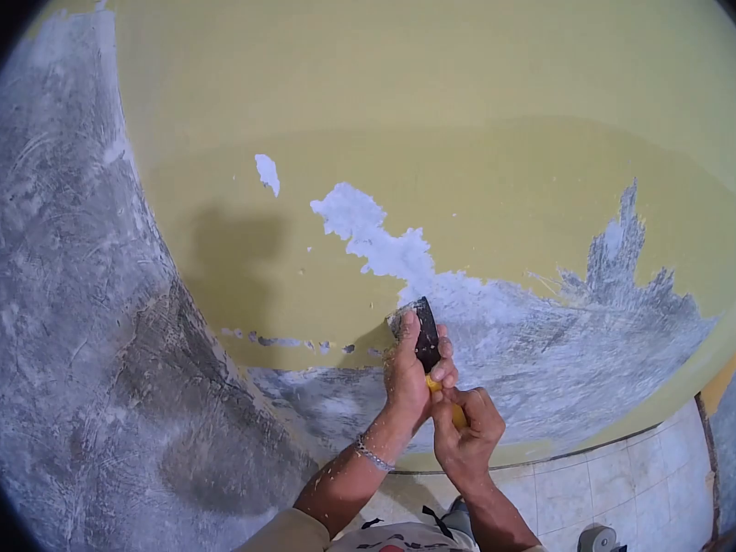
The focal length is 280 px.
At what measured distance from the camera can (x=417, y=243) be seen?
0.956ft

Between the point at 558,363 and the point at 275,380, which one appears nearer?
the point at 558,363

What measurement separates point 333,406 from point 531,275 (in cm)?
51.5

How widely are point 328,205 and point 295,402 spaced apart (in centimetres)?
53.3

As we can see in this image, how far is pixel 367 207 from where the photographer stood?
0.268m

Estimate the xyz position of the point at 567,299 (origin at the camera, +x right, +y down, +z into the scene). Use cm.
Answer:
(27.4, 3.2, 31.9)

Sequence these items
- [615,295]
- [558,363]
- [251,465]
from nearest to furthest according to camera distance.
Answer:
[615,295] → [558,363] → [251,465]

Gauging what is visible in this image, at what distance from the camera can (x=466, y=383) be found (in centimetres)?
47.9

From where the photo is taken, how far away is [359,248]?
0.986 feet

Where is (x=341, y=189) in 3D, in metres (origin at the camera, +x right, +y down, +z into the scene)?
(-0.025, -0.081, 0.257)

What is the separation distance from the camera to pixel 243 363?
516 millimetres

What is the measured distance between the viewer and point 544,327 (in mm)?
362

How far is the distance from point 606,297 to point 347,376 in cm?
46.2

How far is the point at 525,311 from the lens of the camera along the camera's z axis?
0.342 meters

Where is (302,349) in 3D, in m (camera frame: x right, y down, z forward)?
(-0.108, 0.121, 0.446)

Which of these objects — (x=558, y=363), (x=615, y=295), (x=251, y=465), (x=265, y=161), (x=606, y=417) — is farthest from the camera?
(x=606, y=417)

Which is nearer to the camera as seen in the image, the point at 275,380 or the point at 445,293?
the point at 445,293

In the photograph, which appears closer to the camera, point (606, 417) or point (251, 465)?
point (251, 465)

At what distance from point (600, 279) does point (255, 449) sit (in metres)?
0.799

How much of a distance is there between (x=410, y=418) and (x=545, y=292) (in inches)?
9.24

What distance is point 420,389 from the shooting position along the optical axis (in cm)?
29.9

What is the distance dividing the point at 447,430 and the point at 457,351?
6.38 inches

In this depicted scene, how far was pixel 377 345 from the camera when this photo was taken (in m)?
0.423
